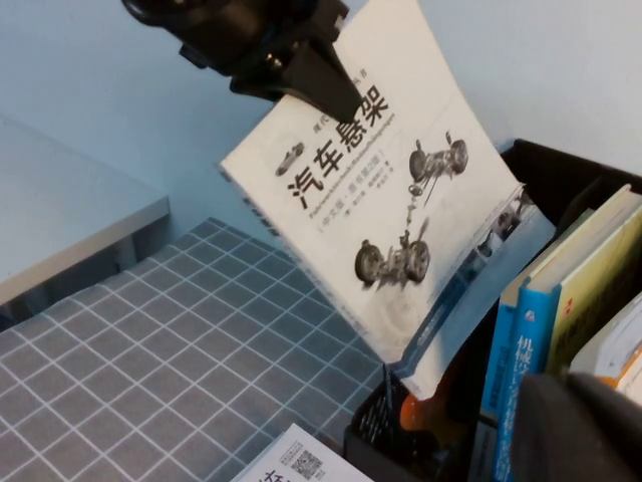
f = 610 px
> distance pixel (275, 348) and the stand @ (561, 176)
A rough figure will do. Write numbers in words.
thirteen inches
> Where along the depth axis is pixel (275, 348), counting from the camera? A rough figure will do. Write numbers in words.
twenty-seven inches
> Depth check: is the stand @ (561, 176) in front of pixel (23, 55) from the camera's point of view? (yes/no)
yes
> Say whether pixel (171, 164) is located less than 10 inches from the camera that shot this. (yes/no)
no
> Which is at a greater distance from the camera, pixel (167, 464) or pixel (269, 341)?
pixel (269, 341)
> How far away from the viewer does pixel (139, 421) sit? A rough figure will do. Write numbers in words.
twenty-three inches
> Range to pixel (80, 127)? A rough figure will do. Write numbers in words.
thirty-nine inches
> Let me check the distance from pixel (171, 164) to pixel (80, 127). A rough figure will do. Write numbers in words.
eight inches
